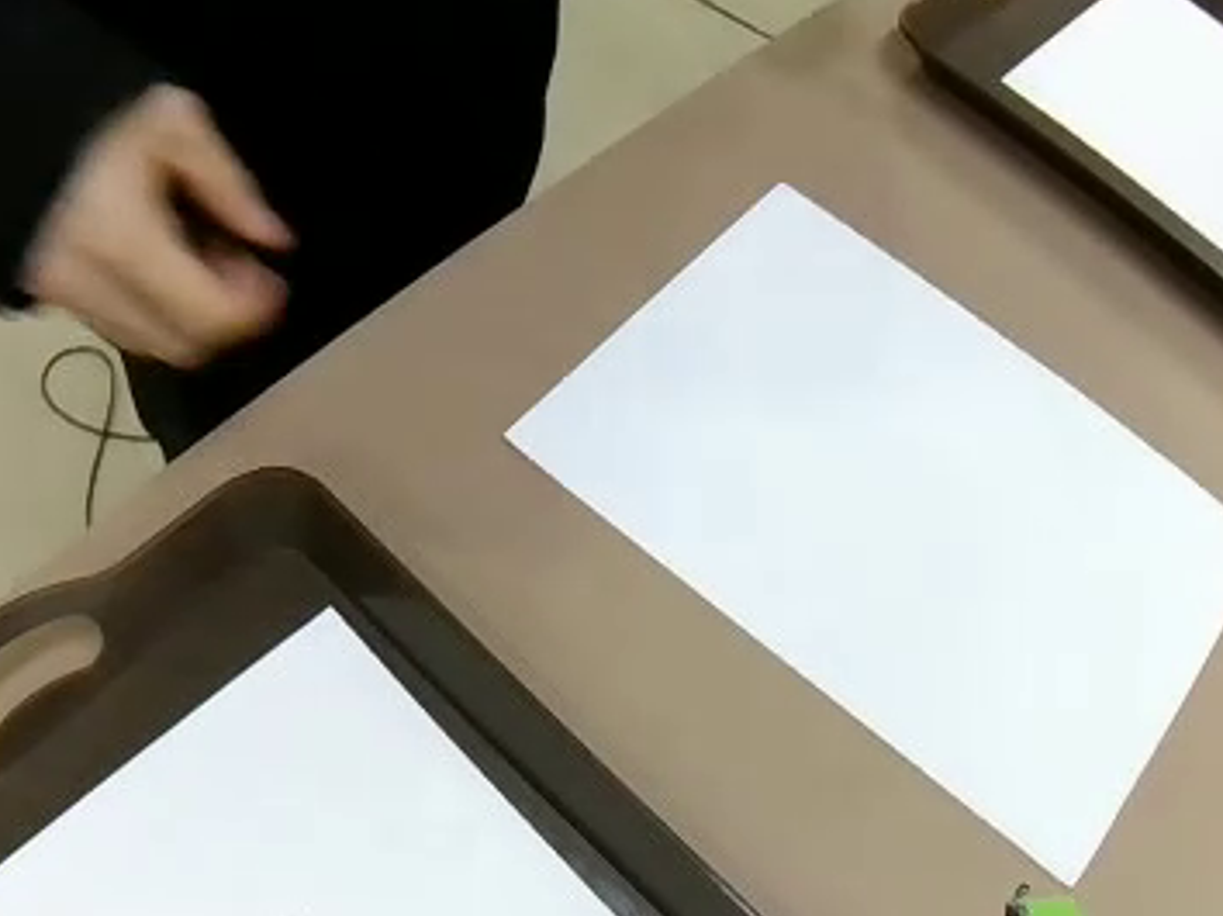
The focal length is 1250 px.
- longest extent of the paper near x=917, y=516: 30.1 centimetres
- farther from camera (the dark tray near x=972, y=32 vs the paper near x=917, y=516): The dark tray
